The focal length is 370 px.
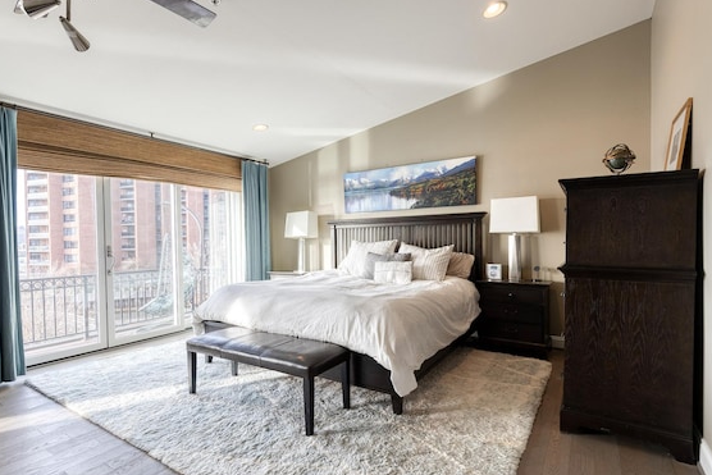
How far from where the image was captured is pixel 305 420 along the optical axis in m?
2.13

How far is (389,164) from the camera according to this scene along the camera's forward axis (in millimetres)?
4909

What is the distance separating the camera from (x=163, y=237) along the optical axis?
178 inches

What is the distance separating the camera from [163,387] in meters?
2.80

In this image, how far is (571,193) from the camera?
7.29ft

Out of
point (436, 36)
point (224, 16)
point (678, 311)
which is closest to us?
point (678, 311)

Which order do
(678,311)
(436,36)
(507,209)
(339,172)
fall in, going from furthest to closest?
1. (339,172)
2. (507,209)
3. (436,36)
4. (678,311)

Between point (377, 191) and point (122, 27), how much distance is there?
3223 mm

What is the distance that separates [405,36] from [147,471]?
3419mm

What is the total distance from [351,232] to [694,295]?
365cm

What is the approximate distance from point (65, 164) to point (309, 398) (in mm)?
3348

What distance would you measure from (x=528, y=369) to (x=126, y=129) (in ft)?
15.4

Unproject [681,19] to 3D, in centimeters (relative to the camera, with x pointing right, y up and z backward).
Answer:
(200, 134, -244)

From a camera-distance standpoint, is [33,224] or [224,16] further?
[33,224]

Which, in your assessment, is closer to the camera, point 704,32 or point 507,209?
point 704,32

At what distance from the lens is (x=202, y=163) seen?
4.78 metres

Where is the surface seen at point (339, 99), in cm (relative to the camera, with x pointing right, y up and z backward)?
(-19, 151, -406)

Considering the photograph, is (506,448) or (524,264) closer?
(506,448)

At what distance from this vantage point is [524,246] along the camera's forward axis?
159 inches

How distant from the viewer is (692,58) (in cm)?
221

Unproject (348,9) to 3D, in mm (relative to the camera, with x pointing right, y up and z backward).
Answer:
(-58, 1595, -2632)

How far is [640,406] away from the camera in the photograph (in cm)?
203

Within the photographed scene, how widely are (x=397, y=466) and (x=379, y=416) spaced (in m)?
0.51
